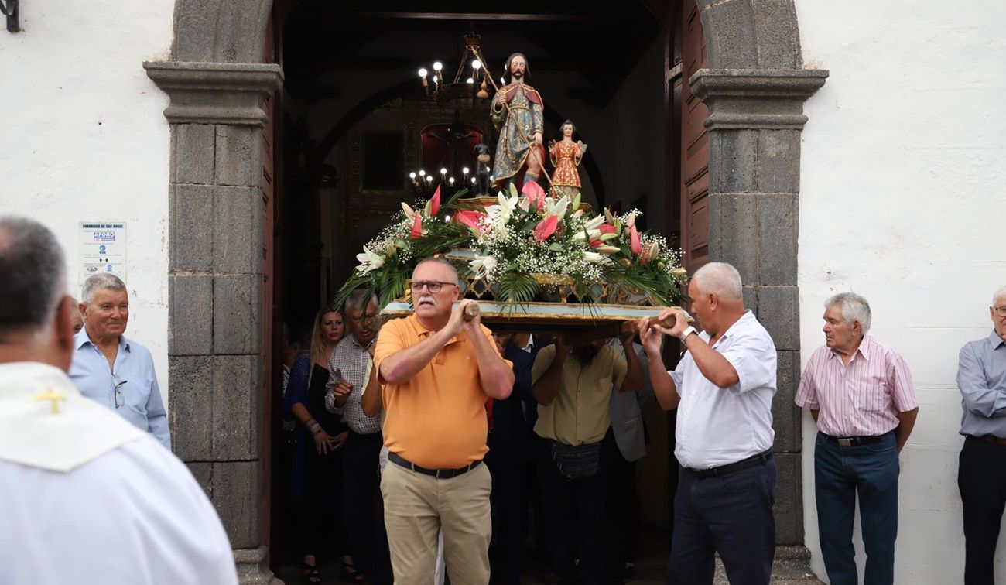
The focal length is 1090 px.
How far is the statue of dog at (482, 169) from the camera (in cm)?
585.2
